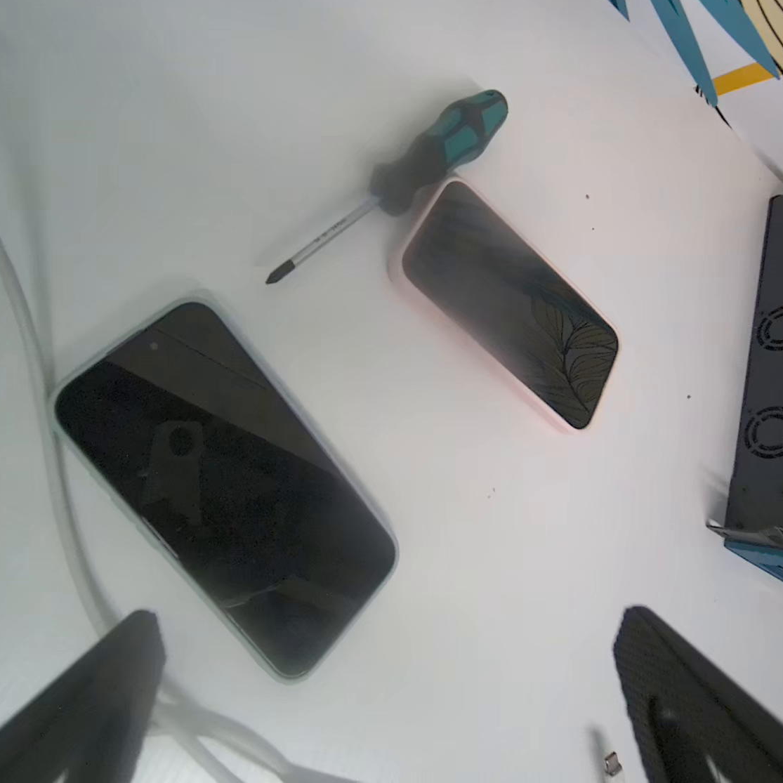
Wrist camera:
In the approach direction, what's the distance between the fingertips and the pale grey-green case at (225, 487)? Answer: approx. 9.1 cm
Looking at the gripper, is the pale grey-green case at (225, 487) off to its left or its right? Answer: left
